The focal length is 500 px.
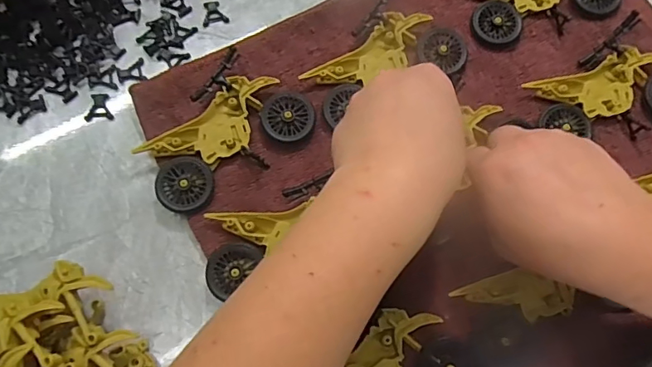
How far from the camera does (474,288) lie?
314mm

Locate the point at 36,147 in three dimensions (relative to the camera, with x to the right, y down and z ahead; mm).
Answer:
(-204, -25, 350)

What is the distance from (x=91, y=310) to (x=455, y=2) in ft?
1.119

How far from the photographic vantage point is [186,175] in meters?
0.332

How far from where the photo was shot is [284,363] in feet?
0.656

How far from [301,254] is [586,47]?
29.8cm

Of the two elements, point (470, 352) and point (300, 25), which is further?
point (300, 25)

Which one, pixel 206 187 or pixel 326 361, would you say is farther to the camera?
pixel 206 187

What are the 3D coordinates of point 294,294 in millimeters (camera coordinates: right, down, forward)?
(-13, 46, 206)

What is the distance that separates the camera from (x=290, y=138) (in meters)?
0.345

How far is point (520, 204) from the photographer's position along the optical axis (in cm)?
25.6

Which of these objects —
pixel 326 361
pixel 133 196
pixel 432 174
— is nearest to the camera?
pixel 326 361

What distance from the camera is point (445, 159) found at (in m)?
0.240

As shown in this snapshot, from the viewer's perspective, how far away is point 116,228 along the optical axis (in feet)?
1.090

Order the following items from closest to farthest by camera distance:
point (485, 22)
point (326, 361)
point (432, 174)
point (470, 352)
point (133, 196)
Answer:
point (326, 361)
point (432, 174)
point (470, 352)
point (133, 196)
point (485, 22)

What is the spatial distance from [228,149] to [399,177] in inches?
6.11

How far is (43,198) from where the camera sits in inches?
13.40

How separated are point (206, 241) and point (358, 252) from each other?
14.8 centimetres

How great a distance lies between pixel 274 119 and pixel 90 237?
14.7 centimetres

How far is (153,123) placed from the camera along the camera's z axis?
0.349 m

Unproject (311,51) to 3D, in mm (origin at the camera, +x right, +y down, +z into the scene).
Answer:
(-11, -100, 373)

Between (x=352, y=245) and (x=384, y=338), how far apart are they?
0.377ft

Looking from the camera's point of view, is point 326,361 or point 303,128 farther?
point 303,128
